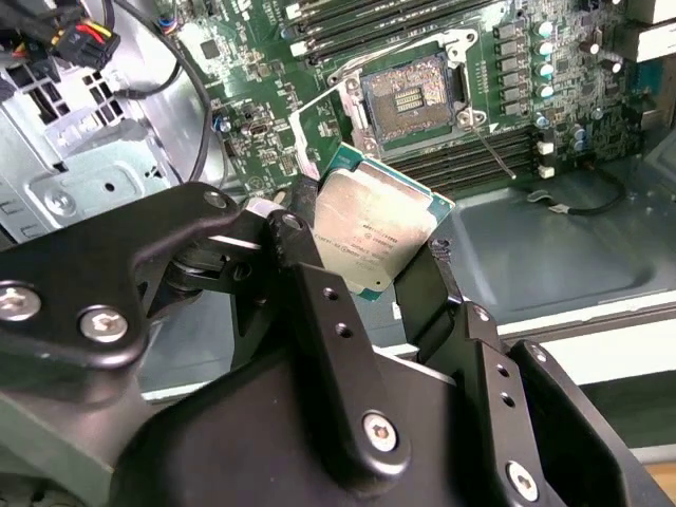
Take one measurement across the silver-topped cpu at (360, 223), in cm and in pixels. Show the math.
Real size ≈ 4.2 cm
Edge pixels: (316, 199), (415, 254)
Size in pixels = sqrt((415 - 316)^2 + (254 - 199)^2) = 113 px
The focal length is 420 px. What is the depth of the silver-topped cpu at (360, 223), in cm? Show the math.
Distance = focal length * real size / size in pixels = 420 * 4.2 / 113 = 15.6 cm
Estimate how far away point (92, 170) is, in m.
0.246
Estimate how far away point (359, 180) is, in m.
0.136
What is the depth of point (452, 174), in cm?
32.8
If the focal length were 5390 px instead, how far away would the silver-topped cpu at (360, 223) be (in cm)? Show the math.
Distance = focal length * real size / size in pixels = 5390 * 4.2 / 113 = 200.3 cm
